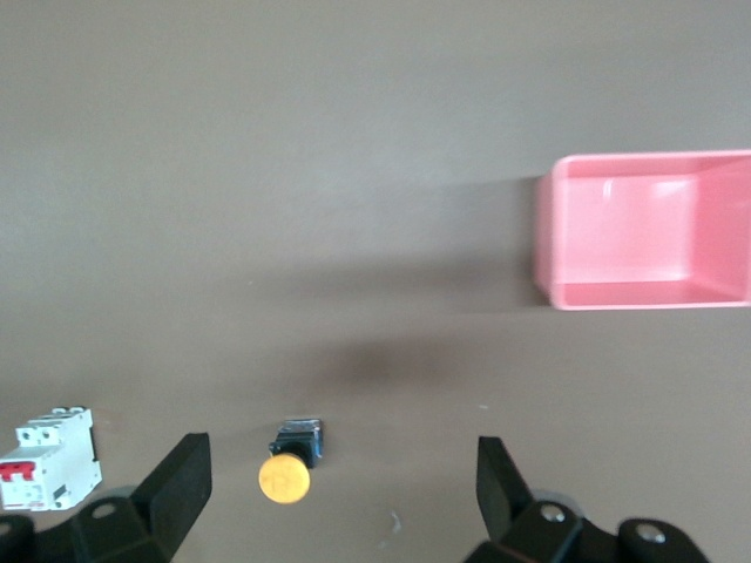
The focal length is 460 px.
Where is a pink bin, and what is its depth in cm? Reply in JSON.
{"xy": [642, 231], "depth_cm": 38.7}
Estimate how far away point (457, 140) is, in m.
0.38
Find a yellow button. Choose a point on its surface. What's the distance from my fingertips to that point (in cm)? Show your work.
Where the fingertips would meet: at (348, 448), depth ≈ 16.4 cm
Yellow button: at (283, 475), depth ≈ 33.4 cm
Forward = object depth − fingertip depth = 33.4 − 16.4 = 17.0 cm
Right of the fingertips ≈ -6.0 cm
Down from the fingertips ≈ 8.3 cm
Distance = √(forward² + right² + down²) = √(17.0² + (-6.0)² + 8.3²) = 19.8 cm
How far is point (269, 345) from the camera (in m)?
0.41
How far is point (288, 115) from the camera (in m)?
0.39
